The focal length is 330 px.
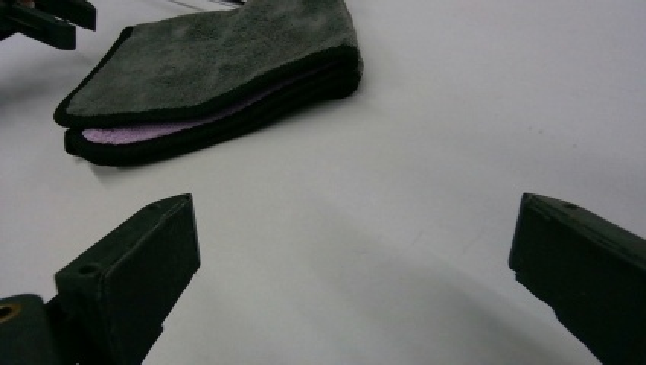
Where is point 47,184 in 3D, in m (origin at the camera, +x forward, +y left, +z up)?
(0.232, 0.193, -0.002)

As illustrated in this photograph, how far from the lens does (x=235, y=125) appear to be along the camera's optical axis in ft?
0.68

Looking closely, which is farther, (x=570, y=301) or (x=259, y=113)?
(x=259, y=113)

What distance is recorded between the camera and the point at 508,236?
0.439 feet

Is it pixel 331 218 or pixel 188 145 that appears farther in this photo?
pixel 188 145

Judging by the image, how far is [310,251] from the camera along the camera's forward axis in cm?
15.1

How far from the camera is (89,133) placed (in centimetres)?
20.8

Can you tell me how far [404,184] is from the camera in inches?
6.34

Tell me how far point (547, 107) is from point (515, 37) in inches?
2.61

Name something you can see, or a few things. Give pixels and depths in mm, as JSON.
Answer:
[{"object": "cloth", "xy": [212, 69], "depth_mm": 225}]

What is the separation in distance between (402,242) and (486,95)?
103 millimetres

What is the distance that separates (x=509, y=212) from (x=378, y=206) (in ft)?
0.18

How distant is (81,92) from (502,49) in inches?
11.23

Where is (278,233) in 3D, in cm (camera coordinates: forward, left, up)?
(16.1, 2.2, -2.5)

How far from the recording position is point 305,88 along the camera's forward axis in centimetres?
20.4

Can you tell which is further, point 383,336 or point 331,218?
point 331,218

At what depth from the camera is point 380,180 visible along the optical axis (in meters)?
0.17

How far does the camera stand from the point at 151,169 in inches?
8.43
